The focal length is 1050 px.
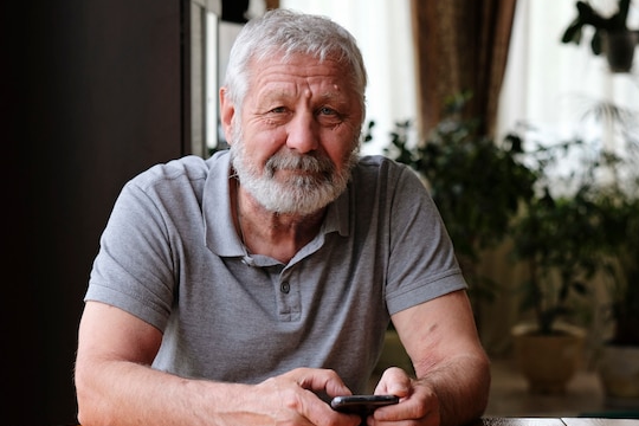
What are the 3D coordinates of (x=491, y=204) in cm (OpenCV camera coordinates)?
(80, -4, 490)

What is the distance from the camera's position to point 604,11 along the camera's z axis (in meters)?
6.42

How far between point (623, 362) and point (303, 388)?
4.17 metres

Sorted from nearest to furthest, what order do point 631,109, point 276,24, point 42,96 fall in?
1. point 276,24
2. point 42,96
3. point 631,109

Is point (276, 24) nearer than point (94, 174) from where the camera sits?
Yes

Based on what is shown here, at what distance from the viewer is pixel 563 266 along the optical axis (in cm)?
586

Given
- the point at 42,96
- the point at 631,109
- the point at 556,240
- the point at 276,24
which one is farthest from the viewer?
the point at 631,109

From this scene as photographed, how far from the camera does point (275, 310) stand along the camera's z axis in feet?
6.52

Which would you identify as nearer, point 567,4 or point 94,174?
point 94,174

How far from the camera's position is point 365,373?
2.08 metres

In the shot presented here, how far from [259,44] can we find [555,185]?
471 centimetres

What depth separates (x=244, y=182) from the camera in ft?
6.58

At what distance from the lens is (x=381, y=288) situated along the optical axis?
81.4 inches

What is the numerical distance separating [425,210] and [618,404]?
12.0 feet

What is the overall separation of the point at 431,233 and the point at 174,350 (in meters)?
0.55

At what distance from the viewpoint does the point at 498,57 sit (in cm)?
647

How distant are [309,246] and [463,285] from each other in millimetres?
305

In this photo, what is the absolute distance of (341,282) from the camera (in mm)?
2032

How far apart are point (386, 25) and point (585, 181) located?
1595 mm

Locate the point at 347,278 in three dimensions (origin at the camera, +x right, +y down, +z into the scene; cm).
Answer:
(5, 13, 205)

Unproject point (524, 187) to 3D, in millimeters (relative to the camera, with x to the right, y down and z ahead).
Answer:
(959, -119, 4907)

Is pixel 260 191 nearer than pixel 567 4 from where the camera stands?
Yes

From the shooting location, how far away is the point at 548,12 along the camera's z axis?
660 centimetres
